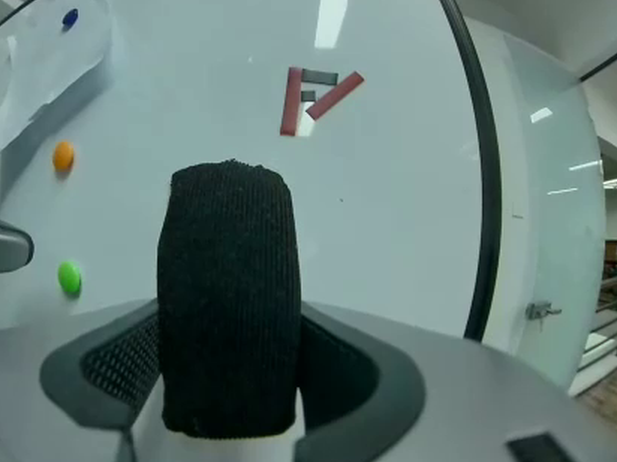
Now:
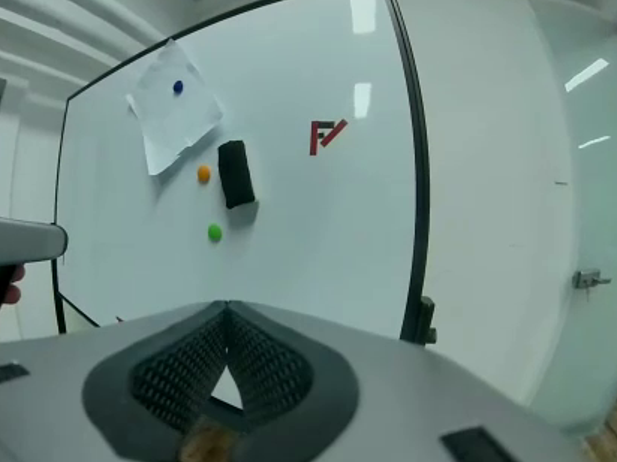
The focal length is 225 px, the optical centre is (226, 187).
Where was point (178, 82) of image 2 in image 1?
[73, 12]
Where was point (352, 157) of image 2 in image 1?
[371, 149]
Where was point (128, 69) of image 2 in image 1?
[28, 7]
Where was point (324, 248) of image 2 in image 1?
hidden
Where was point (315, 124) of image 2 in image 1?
[295, 74]
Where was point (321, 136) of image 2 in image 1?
[310, 97]
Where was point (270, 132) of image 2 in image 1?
[198, 82]
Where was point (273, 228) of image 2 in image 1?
hidden
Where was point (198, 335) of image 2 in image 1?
on the gripper
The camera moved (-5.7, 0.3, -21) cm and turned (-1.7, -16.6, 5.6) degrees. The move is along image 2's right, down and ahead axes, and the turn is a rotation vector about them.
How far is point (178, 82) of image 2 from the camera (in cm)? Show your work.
Same point in image 1: (73, 12)
Lens distortion: too large to triangulate
Estimated depth ≈ 50.0 cm
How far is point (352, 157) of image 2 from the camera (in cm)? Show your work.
Same point in image 1: (371, 149)
Lens distortion: too large to triangulate
Estimated depth ≈ 31.6 cm
